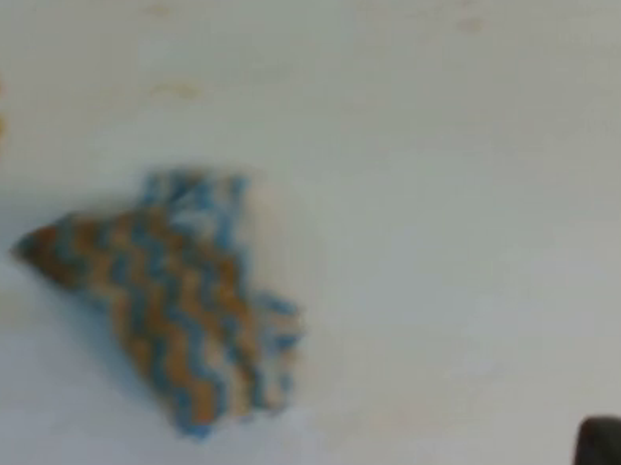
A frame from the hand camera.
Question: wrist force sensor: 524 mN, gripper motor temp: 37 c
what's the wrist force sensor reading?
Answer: 524 mN

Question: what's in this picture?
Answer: a blurry view of a crumpled blue and orange-brown patterned cloth on a pale, slightly stained surface, with a bit of something dark in the bottom right corner.

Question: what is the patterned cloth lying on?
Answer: a pale, whitish surface

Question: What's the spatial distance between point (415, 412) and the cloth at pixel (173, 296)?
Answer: 10.1 centimetres

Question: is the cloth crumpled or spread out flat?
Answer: crumpled

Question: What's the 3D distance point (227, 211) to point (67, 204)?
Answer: 7.1 centimetres

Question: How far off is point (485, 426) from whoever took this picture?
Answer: 34.4 centimetres

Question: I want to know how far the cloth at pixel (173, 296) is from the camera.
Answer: 36.8 centimetres

